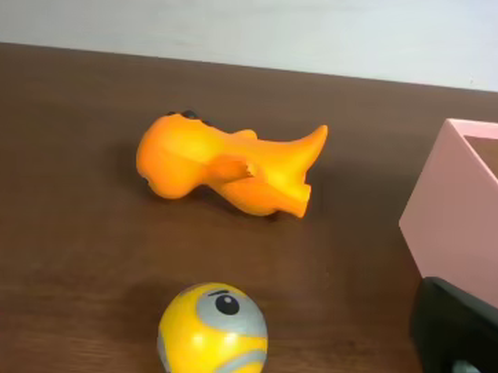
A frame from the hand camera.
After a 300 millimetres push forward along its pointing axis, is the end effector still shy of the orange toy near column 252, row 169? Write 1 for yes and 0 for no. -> 0
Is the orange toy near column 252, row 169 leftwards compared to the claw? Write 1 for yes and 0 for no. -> 0
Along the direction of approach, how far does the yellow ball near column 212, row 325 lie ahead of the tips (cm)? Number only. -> 8.8
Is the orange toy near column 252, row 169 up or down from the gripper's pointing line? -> down
